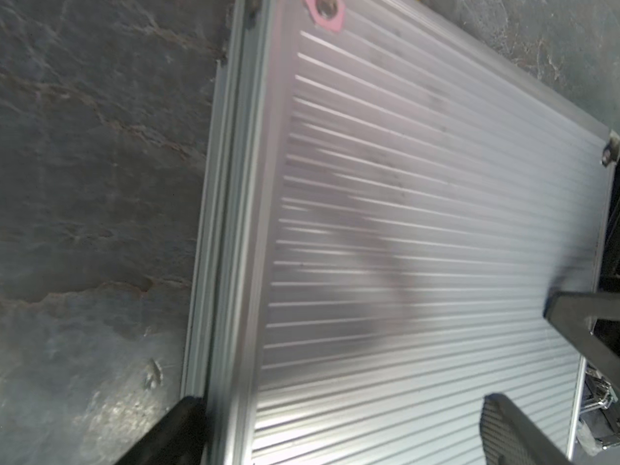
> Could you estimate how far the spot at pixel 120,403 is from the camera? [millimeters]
128mm.
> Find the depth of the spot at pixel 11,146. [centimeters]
11.0cm.
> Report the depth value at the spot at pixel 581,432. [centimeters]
31.7cm.
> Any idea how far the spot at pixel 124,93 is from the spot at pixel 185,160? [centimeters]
2.7cm.
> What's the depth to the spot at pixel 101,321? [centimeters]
12.3cm.
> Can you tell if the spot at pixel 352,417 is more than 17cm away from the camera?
No.
